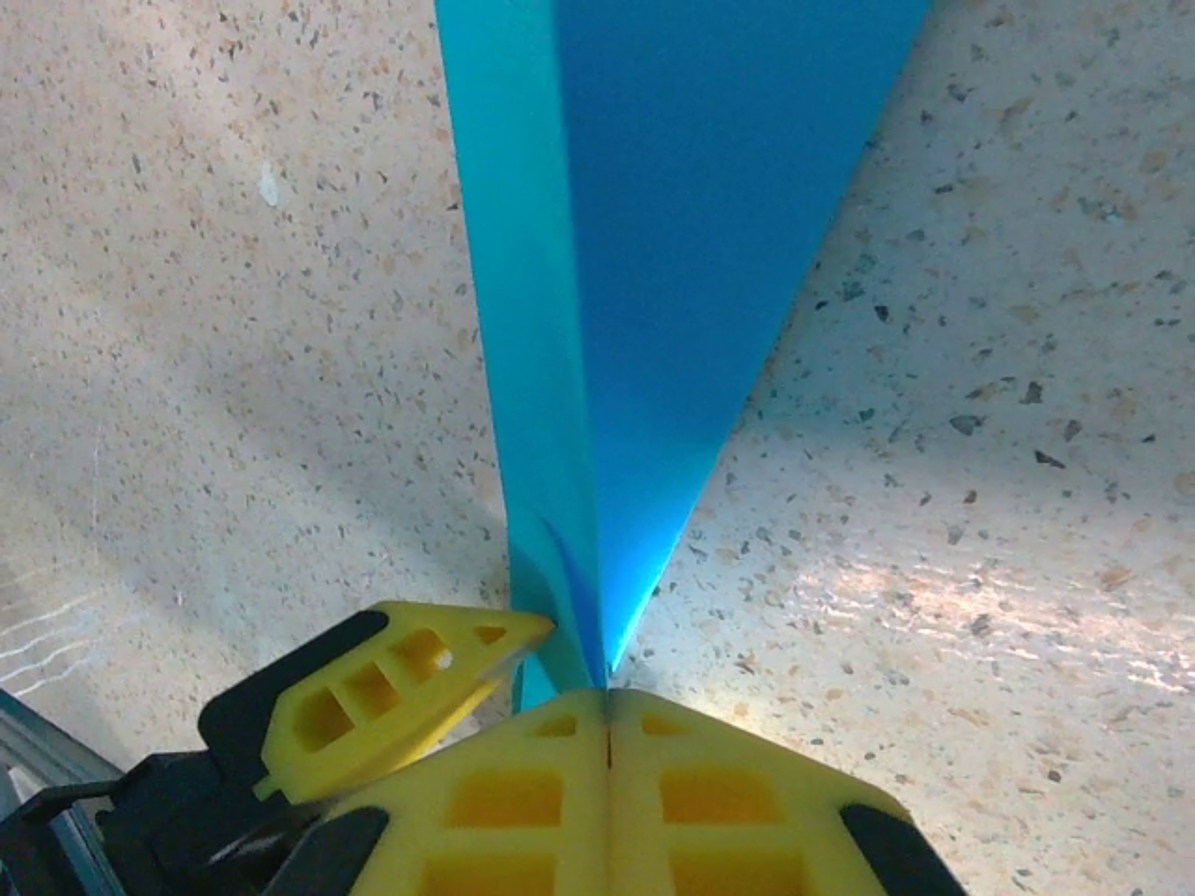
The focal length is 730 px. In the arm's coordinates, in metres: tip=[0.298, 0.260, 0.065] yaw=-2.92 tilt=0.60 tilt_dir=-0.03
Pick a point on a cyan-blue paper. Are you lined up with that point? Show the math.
Cyan-blue paper: at (658, 150)
Spot straight below the gripper: (772, 562)
Gap right in the picture ≈ -0.016 m
Gap up in the picture ≈ 0.071 m
Picture right, in the arm's axes = (cos(yaw), sin(yaw)) = (cos(-2.92), sin(-2.92)) = (-0.976, -0.220)
Picture up, in the arm's axes = (-sin(yaw), cos(yaw)) = (0.220, -0.976)
Move = gap right × picture right + gap up × picture up = -0.016 × (-0.976, -0.220) + 0.071 × (0.220, -0.976) = (0.031, -0.066) m
Target = tip + move = (0.298, 0.260) + (0.031, -0.066) = (0.329, 0.194) m
Length of the move = √(0.031² + (-0.066)²) = 0.073 m
Lined up (within 0.02 m)? 0.073 ≥ 0.02, so no
